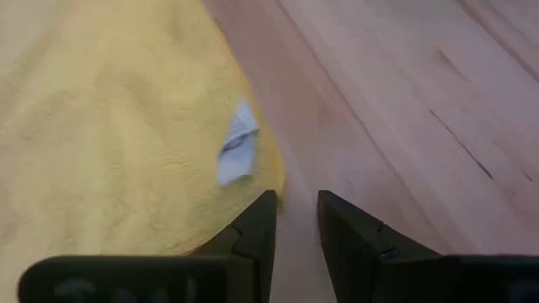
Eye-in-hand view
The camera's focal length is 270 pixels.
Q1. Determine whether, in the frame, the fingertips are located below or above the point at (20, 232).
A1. Above

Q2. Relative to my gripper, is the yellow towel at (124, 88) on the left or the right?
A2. Left

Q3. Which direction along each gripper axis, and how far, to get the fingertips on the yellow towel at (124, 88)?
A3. Left 8.9 cm, up 3.7 cm, forward 5.3 cm

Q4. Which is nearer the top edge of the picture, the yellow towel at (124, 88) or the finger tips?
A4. The yellow towel at (124, 88)

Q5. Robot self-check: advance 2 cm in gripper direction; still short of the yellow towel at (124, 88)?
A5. Yep

